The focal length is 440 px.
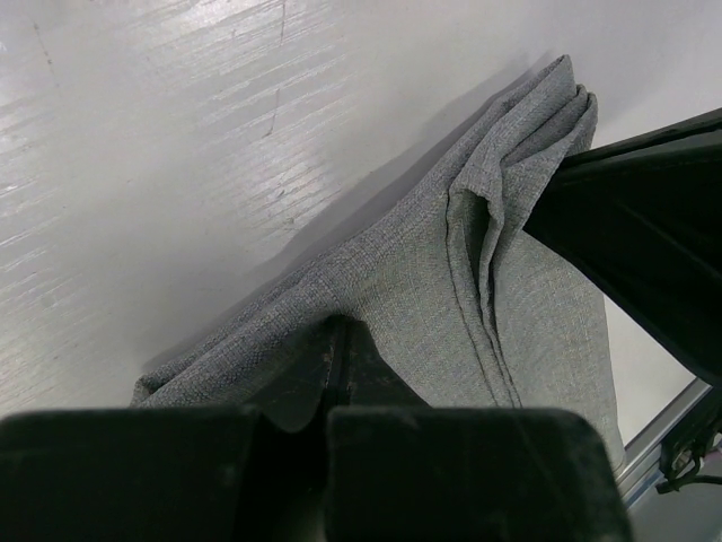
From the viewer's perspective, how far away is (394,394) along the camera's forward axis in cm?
8.1

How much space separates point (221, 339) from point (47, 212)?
5.4 cm

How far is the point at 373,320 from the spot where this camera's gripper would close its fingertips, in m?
0.011

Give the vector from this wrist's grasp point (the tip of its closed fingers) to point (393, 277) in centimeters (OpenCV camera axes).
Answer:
(1.6, -1.6, 0.0)

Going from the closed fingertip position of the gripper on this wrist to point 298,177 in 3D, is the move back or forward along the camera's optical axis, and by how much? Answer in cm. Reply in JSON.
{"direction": "back", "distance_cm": 2.5}

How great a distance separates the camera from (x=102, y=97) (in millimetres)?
95

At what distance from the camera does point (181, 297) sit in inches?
4.77

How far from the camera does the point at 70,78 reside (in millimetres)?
91

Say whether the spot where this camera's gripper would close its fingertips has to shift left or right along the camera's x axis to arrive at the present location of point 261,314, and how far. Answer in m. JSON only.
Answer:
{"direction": "left", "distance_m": 0.024}

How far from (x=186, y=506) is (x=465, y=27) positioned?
0.475ft

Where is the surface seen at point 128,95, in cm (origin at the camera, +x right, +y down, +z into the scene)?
(-5.3, -4.0, 9.7)

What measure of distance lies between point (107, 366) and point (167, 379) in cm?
1.6

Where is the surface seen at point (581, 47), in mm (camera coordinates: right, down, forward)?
(80, -84, 161)

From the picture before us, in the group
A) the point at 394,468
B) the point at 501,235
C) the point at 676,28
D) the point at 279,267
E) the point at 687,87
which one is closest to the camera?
the point at 394,468

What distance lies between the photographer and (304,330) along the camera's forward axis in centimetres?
13.8

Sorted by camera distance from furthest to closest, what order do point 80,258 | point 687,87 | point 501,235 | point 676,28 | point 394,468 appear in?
1. point 687,87
2. point 676,28
3. point 501,235
4. point 80,258
5. point 394,468

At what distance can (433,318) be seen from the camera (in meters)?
0.168

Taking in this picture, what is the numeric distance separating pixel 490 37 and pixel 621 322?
0.649 feet

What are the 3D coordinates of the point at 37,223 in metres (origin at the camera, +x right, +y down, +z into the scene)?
(-0.073, -0.012, 0.098)

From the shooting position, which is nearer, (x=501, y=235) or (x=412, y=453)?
(x=412, y=453)

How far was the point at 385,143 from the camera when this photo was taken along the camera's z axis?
13.5cm

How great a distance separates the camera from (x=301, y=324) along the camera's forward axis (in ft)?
0.446

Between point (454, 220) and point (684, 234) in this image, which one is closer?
point (684, 234)

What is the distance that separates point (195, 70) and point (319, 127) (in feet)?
0.113

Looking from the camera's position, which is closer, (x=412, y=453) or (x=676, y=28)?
(x=412, y=453)

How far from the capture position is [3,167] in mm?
91

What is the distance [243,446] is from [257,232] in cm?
9.4
